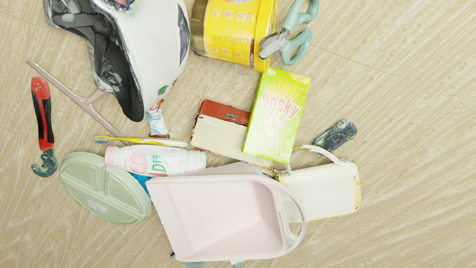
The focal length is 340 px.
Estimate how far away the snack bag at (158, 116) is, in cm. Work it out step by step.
Opposite edges: (160, 99), (167, 138)
Physical span across the view ≈ 7.7 cm
Span in pixels = √((167 − 160)² + (138 − 99)²) = 40 px
Distance = focal length × physical span ÷ span in pixels = 340 × 7.7 ÷ 40 = 65.5 cm
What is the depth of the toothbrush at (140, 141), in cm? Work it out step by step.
Opposite edges: (93, 139), (188, 143)
Physical span across the view ≈ 19.5 cm
Span in pixels = √((188 − 93)² + (143 − 139)²) = 95 px
Distance = focal length × physical span ÷ span in pixels = 340 × 19.5 ÷ 95 = 69.8 cm
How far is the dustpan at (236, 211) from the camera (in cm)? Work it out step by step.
Opposite edges: (156, 211), (304, 211)
Physical span across the view ≈ 28.4 cm
Span in pixels = 304 − 156 = 148 px
Distance = focal length × physical span ÷ span in pixels = 340 × 28.4 ÷ 148 = 65.2 cm
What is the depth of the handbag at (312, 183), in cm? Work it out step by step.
Opposite edges: (275, 179), (359, 179)
Physical span across the view ≈ 17.0 cm
Span in pixels = 359 − 275 = 84 px
Distance = focal length × physical span ÷ span in pixels = 340 × 17.0 ÷ 84 = 68.8 cm
